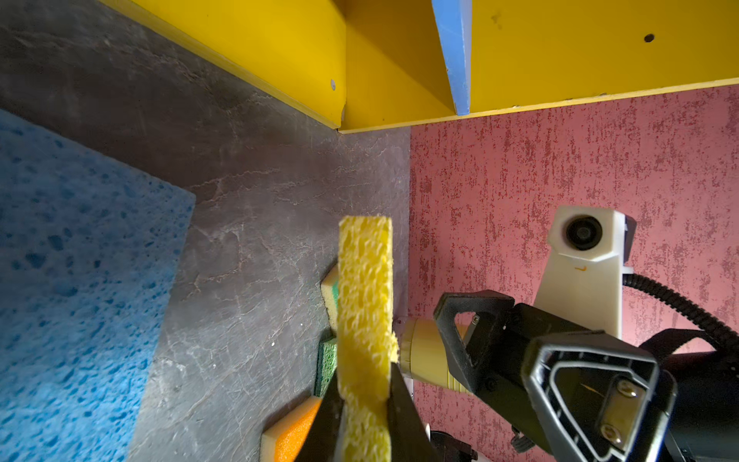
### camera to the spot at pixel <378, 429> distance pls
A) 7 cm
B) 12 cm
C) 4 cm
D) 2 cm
A

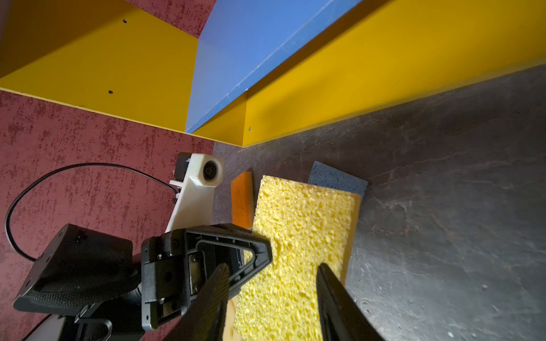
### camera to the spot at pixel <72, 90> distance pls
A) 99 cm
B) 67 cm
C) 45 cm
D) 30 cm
D

